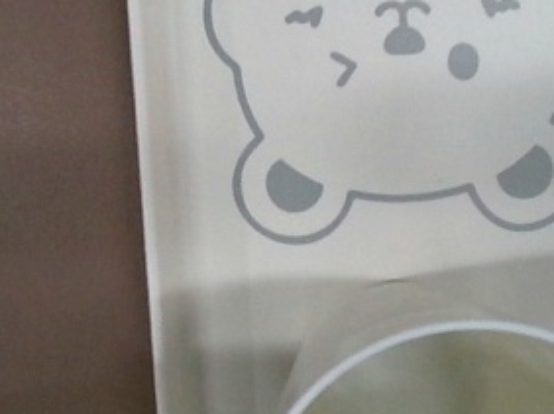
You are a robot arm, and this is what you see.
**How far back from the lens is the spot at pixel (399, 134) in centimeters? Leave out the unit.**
20.2

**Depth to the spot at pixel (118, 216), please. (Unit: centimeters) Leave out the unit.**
20.8

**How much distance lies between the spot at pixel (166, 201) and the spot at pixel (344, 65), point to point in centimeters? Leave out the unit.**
5.9

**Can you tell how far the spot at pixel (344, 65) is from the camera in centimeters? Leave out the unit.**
20.0

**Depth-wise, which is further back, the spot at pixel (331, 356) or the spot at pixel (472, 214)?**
spot at pixel (472, 214)

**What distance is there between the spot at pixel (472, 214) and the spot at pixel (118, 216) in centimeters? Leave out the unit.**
9.6

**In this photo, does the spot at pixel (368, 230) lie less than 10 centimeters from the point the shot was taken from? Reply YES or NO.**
NO

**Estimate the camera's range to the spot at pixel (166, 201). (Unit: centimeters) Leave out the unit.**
20.2

